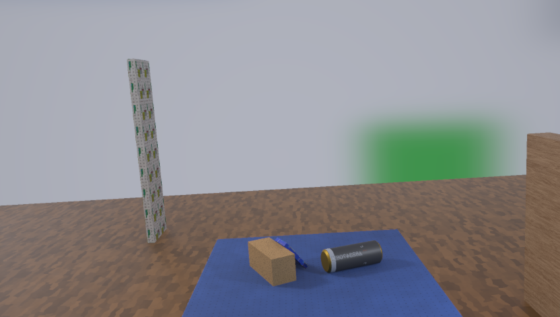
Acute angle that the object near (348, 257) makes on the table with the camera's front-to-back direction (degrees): 72
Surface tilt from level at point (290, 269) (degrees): 90
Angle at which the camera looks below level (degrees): 9
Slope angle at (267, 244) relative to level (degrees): 0
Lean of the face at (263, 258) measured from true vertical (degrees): 1
